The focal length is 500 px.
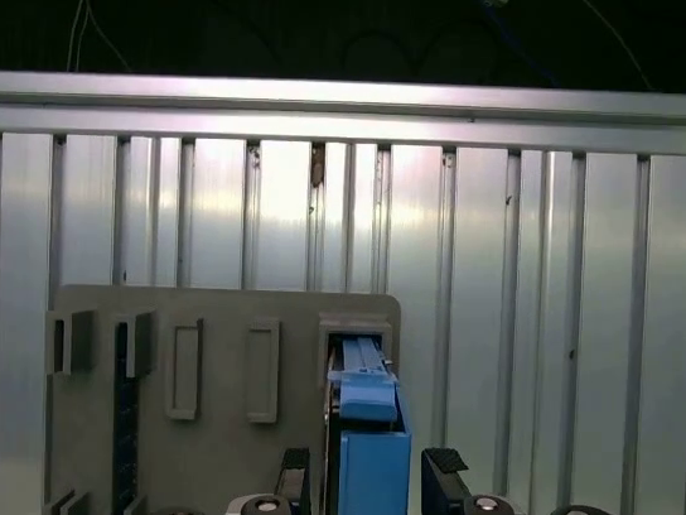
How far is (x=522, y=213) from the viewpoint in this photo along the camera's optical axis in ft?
1.02

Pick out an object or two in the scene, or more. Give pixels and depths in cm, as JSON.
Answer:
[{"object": "disk", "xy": [372, 489], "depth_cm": 14.5}]

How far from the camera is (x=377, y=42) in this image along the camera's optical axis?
112.4cm

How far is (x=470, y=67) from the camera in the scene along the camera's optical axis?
3.693 feet

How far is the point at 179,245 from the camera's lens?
0.31m

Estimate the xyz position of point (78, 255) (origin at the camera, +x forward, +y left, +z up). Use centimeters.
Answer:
(30.6, 16.4, 0.1)

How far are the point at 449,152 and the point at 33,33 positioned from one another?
3.943ft

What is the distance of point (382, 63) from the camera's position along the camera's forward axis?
3.684ft

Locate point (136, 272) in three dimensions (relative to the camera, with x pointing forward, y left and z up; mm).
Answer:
(306, 127, -9)

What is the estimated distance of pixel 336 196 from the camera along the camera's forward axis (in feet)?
1.01

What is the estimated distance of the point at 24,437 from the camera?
0.30 m

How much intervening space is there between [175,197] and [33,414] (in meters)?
0.16

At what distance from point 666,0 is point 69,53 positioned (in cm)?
134.6

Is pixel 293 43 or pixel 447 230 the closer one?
pixel 447 230

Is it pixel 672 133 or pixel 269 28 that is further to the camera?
pixel 269 28

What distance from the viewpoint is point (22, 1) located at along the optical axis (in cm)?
113.3

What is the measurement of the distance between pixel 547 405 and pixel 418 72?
0.96 meters
